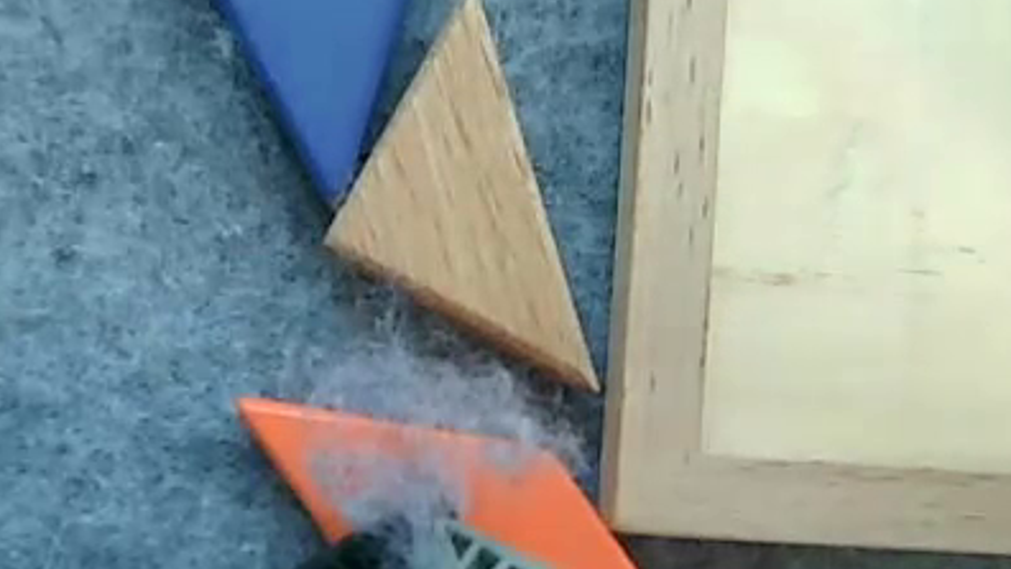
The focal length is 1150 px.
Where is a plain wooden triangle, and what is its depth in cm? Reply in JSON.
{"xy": [458, 228], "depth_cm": 12.5}
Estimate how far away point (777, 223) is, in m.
0.137
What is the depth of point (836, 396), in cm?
13.6
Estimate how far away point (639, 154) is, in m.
0.127
